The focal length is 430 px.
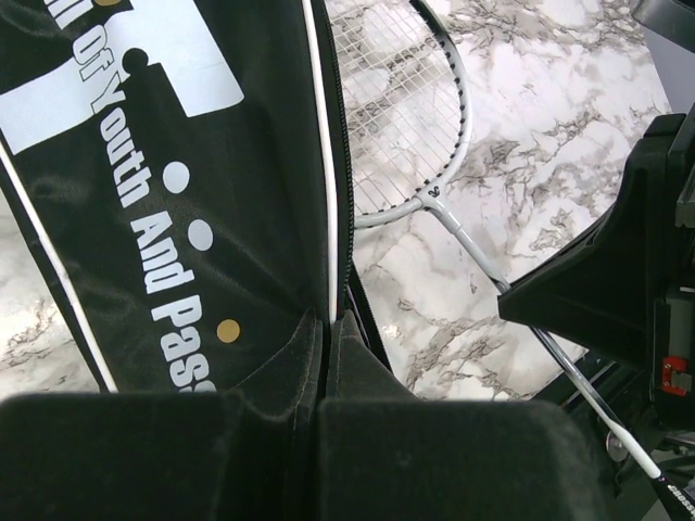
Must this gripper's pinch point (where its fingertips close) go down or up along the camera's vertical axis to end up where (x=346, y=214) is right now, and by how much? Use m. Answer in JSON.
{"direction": "up", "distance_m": 0.035}

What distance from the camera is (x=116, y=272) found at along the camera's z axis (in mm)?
160

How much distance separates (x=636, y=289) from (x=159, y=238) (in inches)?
7.61

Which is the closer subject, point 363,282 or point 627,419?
point 363,282

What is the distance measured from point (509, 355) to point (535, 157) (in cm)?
19.1

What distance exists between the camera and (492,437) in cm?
3.2

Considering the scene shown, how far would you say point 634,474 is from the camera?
1.300ft

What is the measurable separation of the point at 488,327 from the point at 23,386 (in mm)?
311

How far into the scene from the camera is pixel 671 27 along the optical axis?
12.6 cm

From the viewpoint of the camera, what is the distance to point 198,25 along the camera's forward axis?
0.515 feet

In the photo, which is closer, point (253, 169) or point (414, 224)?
point (253, 169)

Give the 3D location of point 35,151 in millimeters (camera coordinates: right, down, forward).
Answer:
(-125, -45, 166)

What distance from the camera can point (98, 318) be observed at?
16.0 cm

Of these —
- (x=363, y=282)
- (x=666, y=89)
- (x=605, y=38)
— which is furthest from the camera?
(x=666, y=89)

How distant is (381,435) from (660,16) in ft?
0.515

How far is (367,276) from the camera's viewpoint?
30.7 centimetres

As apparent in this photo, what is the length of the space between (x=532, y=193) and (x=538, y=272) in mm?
207

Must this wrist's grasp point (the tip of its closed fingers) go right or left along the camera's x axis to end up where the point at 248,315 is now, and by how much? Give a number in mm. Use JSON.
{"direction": "left", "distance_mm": 30}

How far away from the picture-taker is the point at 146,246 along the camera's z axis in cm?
15.7

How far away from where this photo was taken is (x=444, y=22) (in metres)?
0.379

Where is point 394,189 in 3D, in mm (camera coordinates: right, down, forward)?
(34, -59, 329)

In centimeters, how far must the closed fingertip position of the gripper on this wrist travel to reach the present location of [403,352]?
17.4

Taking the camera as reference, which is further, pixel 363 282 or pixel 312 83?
pixel 363 282

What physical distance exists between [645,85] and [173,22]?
57.4 cm

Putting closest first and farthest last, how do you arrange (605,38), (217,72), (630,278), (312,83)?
(312,83), (217,72), (630,278), (605,38)

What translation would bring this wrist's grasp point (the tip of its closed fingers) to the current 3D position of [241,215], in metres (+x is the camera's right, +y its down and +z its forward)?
(-0.033, -0.037, 0.003)

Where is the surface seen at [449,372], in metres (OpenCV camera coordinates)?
(0.076, 0.082, 0.327)
